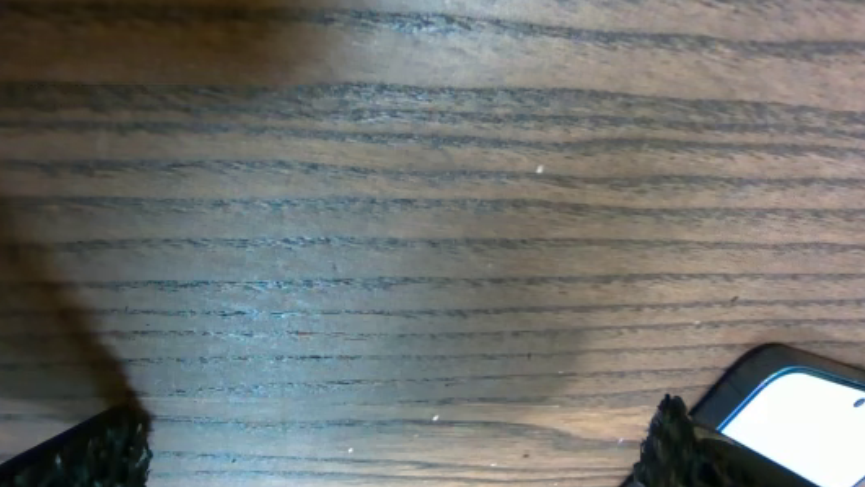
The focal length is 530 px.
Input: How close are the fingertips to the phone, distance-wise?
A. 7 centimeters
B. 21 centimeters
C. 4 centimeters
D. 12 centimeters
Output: D.
